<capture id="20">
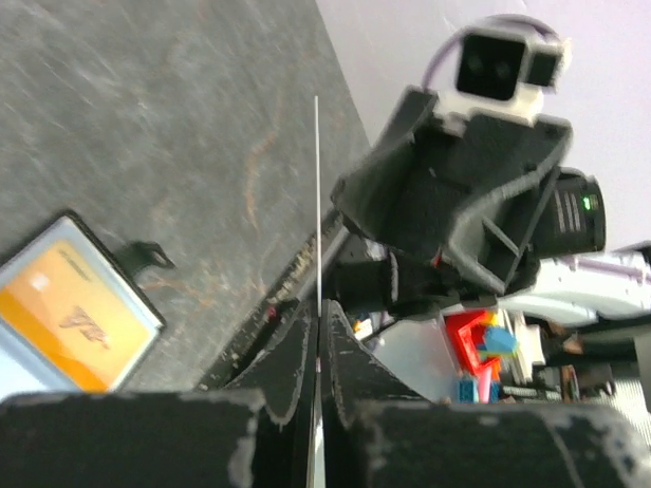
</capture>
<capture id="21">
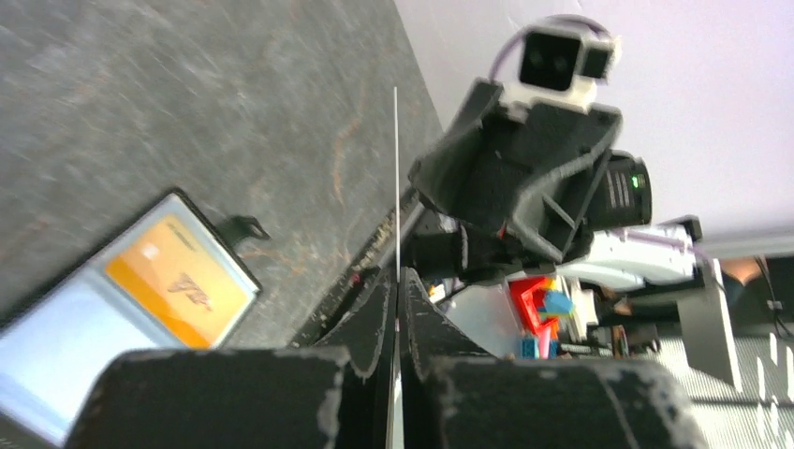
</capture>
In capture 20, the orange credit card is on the left.
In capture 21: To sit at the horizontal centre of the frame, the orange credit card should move right.
